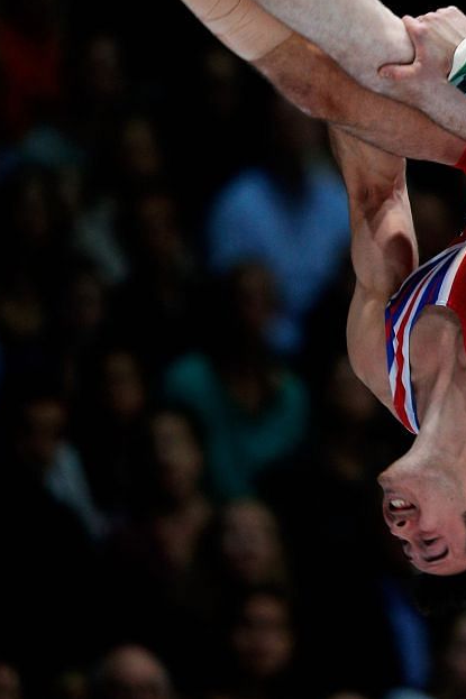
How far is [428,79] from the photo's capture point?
11009 mm

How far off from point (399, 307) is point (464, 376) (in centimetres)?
48

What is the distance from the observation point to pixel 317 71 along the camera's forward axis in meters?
11.5

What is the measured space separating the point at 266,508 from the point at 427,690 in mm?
961

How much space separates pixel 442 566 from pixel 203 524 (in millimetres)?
6847

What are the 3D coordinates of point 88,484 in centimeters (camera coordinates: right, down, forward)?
(-57, 53, 1840)

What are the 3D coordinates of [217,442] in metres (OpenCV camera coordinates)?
(-0.07, 0.39, 19.37)

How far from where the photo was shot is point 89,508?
18.2 m

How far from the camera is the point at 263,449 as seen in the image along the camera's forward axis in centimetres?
1959

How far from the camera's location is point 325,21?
35.9 feet

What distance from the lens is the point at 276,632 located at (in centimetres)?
1671

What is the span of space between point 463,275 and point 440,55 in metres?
0.54

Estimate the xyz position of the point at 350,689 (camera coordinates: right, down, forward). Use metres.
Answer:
(0.46, 1.32, 18.00)

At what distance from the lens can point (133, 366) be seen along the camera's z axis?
18431 millimetres

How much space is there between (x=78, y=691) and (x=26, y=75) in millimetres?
5136

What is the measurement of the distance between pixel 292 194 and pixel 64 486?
369 centimetres

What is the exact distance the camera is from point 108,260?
20.0m

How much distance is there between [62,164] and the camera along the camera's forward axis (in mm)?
19769
